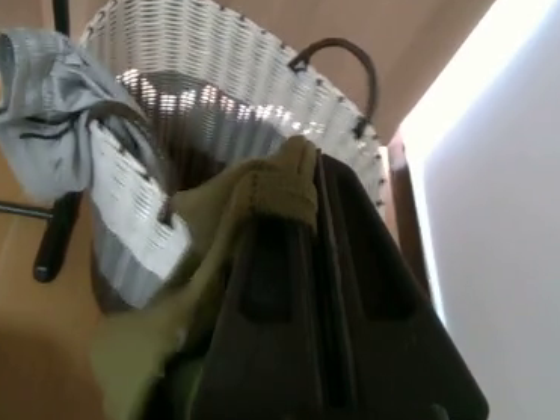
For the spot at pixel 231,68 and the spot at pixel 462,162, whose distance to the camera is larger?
The spot at pixel 462,162
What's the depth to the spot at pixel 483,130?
Approximately 36.4 inches
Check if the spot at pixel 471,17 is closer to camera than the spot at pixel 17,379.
Nope
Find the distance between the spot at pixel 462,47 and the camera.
Approximately 39.4 inches
